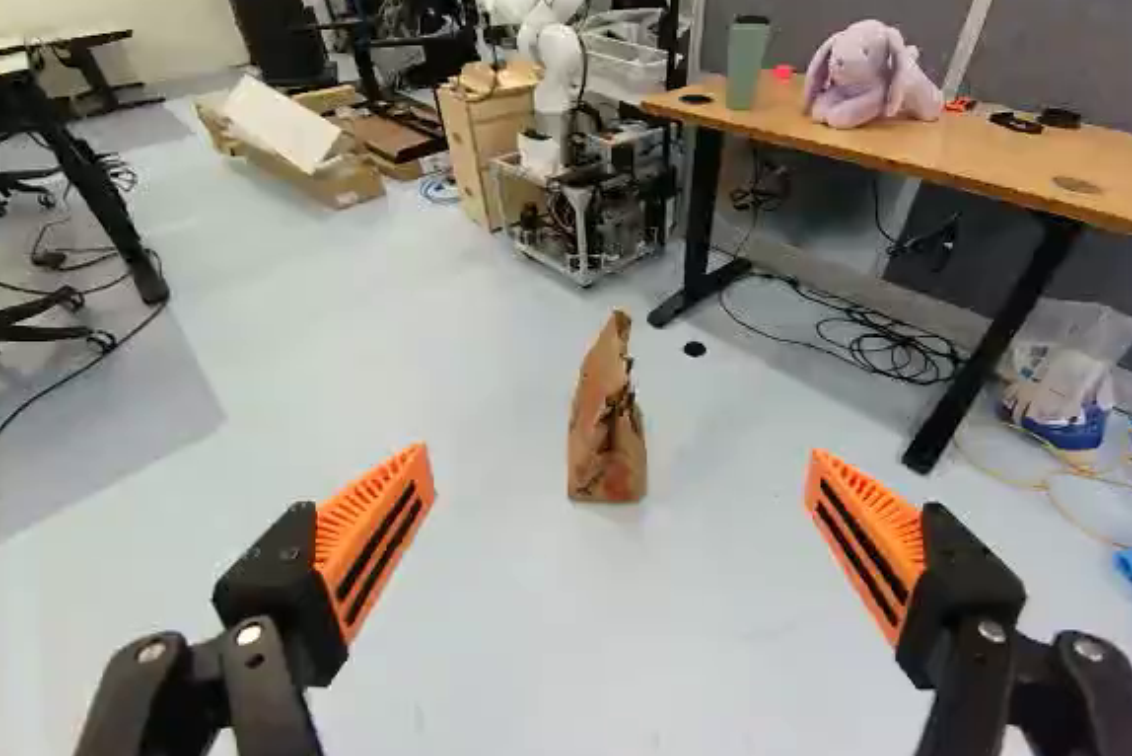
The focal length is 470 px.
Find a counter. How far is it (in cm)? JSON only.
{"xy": [963, 172], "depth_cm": 82.8}
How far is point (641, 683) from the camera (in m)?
0.836
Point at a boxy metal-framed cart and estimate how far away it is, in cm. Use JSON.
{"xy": [578, 220], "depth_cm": 155.0}
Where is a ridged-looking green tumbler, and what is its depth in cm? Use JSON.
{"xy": [746, 62], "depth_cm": 109.3}
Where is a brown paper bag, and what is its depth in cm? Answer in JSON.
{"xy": [608, 425], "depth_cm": 97.2}
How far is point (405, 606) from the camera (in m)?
0.937
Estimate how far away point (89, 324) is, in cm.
163.9
